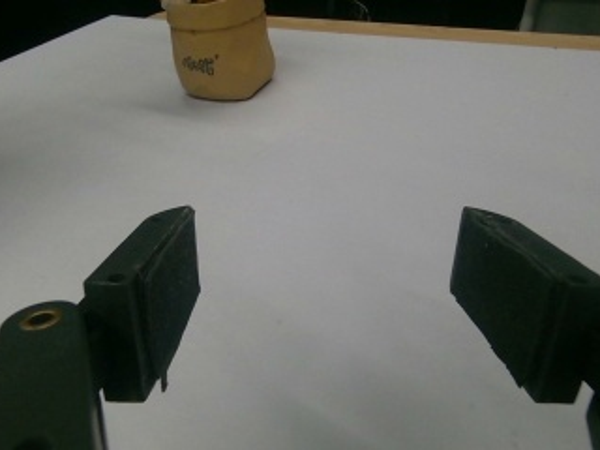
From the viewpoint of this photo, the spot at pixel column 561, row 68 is 30.5 cm away.
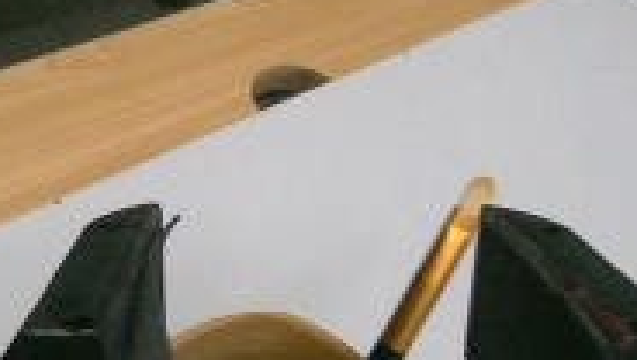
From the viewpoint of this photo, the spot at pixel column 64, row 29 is 138.0 cm away.
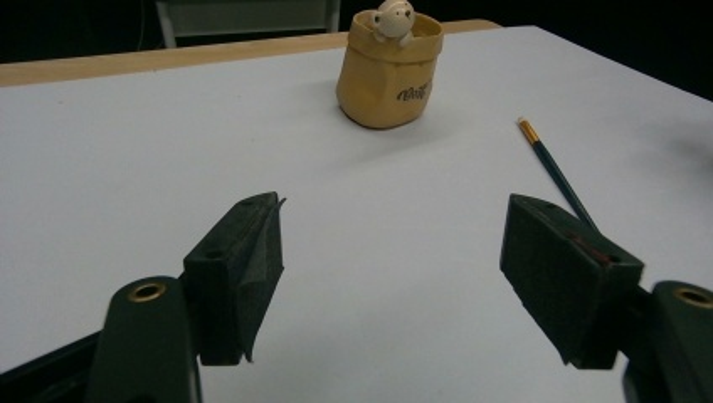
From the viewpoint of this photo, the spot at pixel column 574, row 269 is 7.2 cm away.
